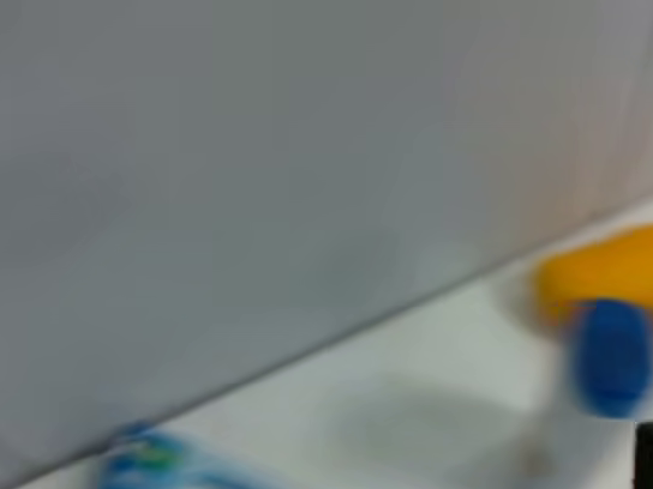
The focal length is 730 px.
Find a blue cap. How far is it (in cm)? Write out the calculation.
Pixel: (615, 332)
Edge pixels: (609, 416), (618, 301)
Apparent size = sqrt((618 - 609)^2 + (416 - 301)^2) = 115 px
Real size: about 5.1 cm
Depth = focal length * real size / apparent size = 730 * 5.1 / 115 = 32.4 cm
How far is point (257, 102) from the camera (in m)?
0.317
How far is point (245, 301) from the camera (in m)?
0.420
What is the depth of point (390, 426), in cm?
41.7
